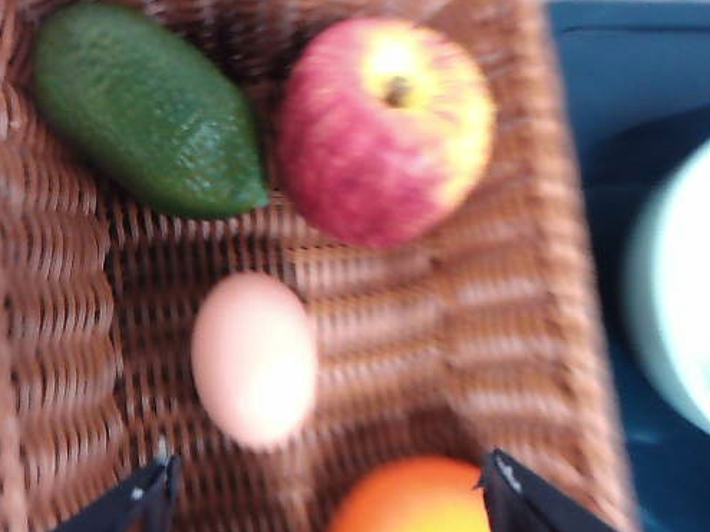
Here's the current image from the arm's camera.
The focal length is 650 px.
**From the camera's view, compared with the wide brown woven wicker basket at <459, 342>, is the egg right or left?
a: right
b: left**
b

**Pick right or left: which side of the red-yellow apple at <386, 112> is the egg on in the image?
a: left
b: right**
a

**Is the 4 centimeters opening of the gripper too small for the red-yellow apple?
a: Yes
b: No**
a

**Is the egg narrow enough for the jaws at an opening of 3 centimeters?
a: Yes
b: No**
b

